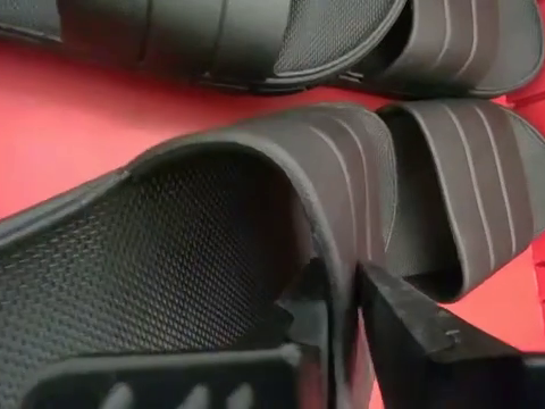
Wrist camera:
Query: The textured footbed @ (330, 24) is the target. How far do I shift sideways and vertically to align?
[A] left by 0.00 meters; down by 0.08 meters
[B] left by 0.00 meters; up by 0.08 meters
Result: B
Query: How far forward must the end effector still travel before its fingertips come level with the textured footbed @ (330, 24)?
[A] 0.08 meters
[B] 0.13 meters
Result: A
